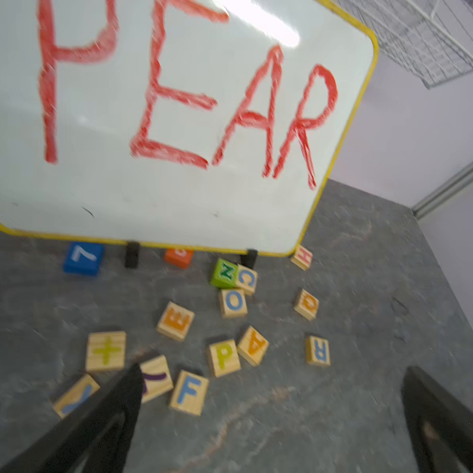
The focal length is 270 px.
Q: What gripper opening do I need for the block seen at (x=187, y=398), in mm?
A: 30 mm
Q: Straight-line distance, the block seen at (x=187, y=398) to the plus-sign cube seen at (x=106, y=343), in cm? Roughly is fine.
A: 9 cm
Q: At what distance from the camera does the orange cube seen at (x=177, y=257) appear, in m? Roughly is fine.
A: 0.33 m
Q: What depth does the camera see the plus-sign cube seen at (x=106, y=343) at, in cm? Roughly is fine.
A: 25 cm
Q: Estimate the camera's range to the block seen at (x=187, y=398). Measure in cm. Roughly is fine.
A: 26 cm
